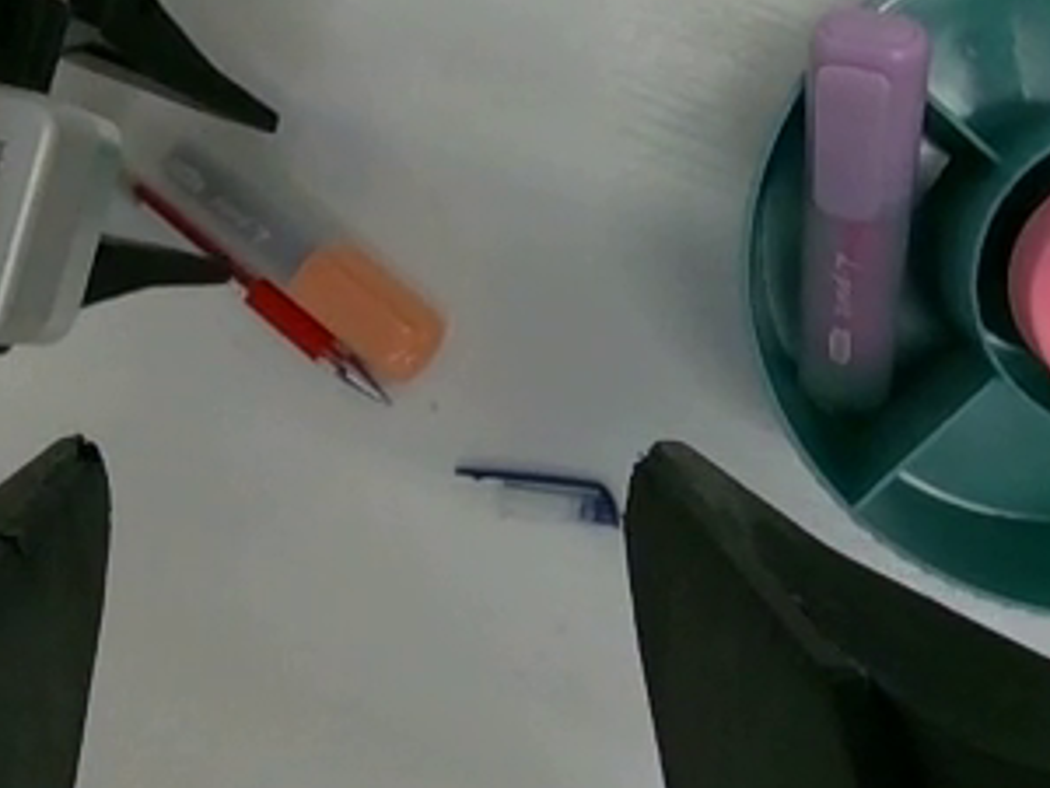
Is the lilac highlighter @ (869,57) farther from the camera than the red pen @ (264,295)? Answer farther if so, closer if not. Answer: closer
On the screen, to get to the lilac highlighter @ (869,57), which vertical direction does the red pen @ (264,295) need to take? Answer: up
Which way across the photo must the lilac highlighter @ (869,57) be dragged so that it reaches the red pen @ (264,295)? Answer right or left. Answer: left
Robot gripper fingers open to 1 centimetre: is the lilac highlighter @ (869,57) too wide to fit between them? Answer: yep
